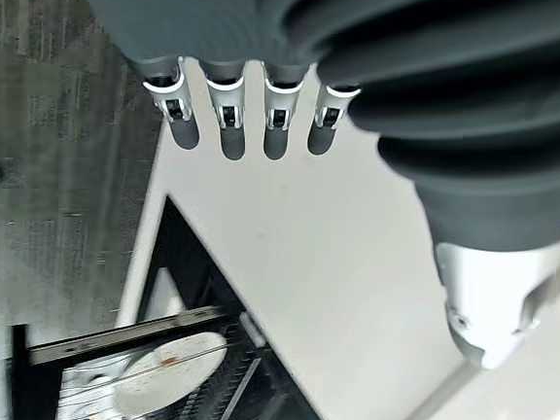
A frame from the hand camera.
depth separation the spot at <486, 163> to the spot at <90, 75>: 64.0 cm
farther object (the spot at <265, 48> | the spot at <49, 154>): the spot at <49, 154>
depth reading for the spot at <107, 113>: 76.3 cm
farthest of the spot at <468, 337> and the spot at <105, 15>: the spot at <468, 337>
